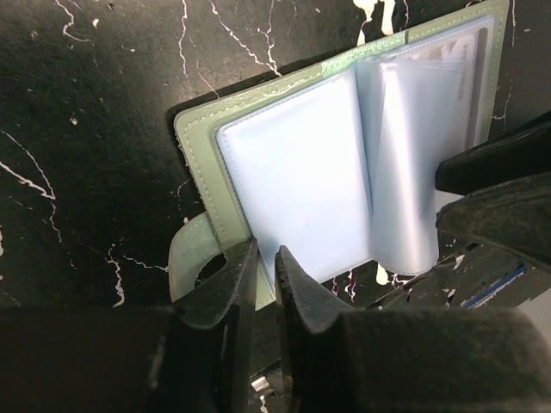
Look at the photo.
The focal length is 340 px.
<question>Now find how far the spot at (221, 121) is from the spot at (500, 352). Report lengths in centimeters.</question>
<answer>10.7</answer>
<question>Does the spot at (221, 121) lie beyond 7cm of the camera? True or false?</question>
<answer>true</answer>
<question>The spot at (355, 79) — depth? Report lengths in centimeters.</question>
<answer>13.3</answer>
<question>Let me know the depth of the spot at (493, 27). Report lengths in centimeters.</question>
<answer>15.5</answer>
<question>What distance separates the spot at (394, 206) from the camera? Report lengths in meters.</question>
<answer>0.156</answer>
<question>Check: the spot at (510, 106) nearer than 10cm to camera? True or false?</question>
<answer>false</answer>
